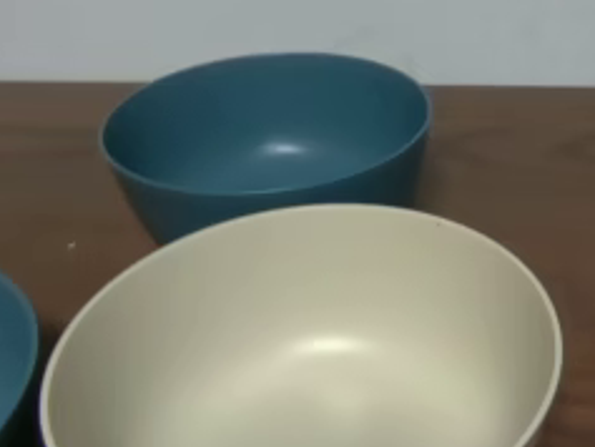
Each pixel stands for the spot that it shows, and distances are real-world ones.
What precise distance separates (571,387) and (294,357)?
0.115m

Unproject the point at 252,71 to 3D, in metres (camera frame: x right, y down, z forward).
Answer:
(-0.023, -0.088, 0.487)

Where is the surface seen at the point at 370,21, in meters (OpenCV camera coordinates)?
(0.053, -0.143, 0.580)

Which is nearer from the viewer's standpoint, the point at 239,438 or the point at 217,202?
the point at 239,438

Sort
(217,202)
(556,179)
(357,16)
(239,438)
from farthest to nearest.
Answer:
(357,16)
(556,179)
(217,202)
(239,438)

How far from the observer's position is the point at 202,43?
2.033 ft

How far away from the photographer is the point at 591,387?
0.320 metres

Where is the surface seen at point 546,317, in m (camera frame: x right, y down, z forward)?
(0.081, 0.031, 0.259)

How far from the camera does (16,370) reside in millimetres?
338

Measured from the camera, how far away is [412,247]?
32.4 centimetres

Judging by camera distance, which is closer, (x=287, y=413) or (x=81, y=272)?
(x=287, y=413)

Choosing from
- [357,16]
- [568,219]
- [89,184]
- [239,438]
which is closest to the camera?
[239,438]

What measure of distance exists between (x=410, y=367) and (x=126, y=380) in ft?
0.347

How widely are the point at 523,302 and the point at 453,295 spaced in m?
0.041

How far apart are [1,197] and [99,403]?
0.261 m

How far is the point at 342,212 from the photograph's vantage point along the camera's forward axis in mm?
337

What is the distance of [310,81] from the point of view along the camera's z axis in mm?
484

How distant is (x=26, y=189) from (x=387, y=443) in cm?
30.8

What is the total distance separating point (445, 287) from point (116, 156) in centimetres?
18.8

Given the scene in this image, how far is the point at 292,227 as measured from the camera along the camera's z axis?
34.1cm

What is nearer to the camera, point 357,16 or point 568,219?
point 568,219

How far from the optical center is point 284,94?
49.0 centimetres

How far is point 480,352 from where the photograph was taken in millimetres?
301
